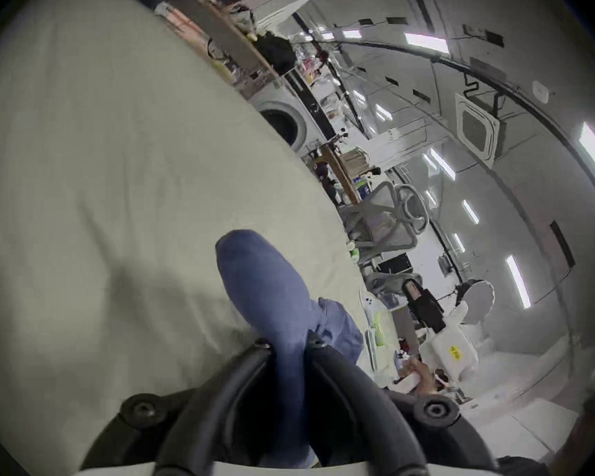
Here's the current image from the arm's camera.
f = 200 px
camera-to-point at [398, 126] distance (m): 5.8
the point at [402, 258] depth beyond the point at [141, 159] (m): 5.2
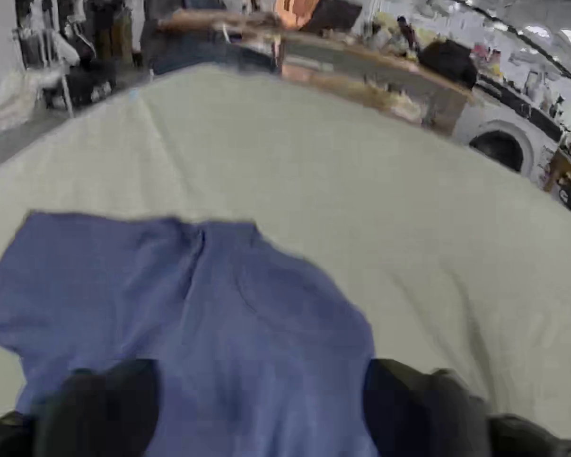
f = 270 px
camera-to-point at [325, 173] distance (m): 0.4
